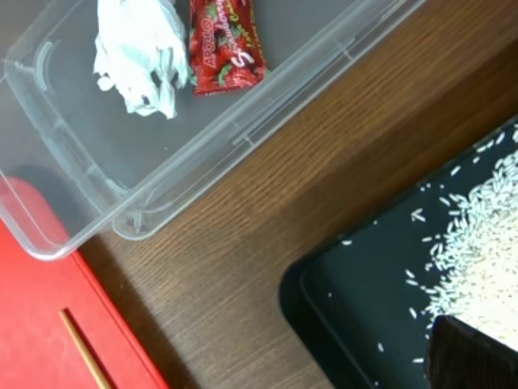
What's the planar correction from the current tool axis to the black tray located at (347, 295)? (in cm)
Right 9.5 cm, then down 13.3 cm.
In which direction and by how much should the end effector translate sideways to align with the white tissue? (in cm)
Left 4.2 cm.
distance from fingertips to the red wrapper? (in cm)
24.0 cm.
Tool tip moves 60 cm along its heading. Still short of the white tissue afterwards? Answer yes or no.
No.
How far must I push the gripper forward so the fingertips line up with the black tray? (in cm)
17.1 cm.
